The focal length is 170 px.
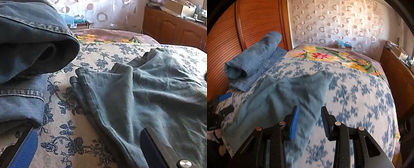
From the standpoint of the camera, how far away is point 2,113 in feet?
0.431

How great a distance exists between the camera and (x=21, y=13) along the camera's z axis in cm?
13.8

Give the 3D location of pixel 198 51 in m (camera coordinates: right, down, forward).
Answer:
(0.329, -0.113, 0.496)

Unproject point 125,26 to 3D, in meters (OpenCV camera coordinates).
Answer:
(0.315, -0.810, 2.212)

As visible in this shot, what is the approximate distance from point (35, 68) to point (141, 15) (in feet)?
7.670

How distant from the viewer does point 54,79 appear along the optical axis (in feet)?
0.834

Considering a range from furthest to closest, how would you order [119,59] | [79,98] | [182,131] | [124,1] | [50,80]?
[124,1], [119,59], [50,80], [79,98], [182,131]

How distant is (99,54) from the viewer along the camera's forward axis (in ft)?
1.143

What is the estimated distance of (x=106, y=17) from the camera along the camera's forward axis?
2.078 metres

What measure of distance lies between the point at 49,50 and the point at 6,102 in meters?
0.069

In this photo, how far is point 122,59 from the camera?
0.344 meters

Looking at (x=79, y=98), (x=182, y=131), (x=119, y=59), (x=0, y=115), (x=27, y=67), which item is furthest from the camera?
(x=119, y=59)

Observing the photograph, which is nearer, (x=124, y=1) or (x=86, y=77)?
(x=86, y=77)

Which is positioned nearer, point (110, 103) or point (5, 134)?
point (5, 134)

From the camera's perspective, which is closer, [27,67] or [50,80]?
[27,67]

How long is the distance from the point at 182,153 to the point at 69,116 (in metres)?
0.139

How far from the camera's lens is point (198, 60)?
41.4 centimetres

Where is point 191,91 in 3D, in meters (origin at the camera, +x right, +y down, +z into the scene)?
(0.133, 0.010, 0.225)

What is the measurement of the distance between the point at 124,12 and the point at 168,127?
218.5 cm

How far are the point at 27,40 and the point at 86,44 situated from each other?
257 mm

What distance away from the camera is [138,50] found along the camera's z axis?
0.398 metres

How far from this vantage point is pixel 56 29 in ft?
0.499

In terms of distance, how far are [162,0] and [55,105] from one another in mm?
2217
